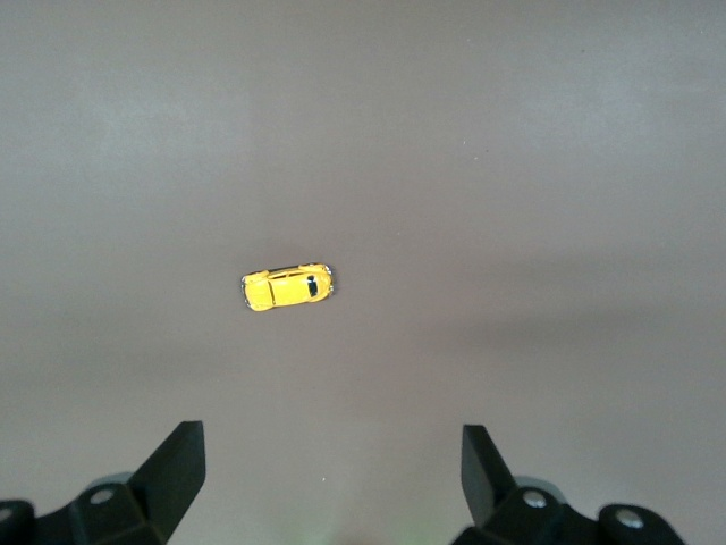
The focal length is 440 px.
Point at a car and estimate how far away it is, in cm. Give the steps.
Position in the image: (286, 286)
Edges: (242, 294), (333, 278)
Apparent span = sqrt((333 - 242)**2 + (294 - 278)**2) = 92 px
Actual span ~ 11.3 cm
Depth = focal length * actual span / apparent span = 440 * 11.3 / 92 = 54.0 cm
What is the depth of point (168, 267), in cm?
55.2
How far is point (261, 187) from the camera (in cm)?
53.2
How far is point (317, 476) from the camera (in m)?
0.619
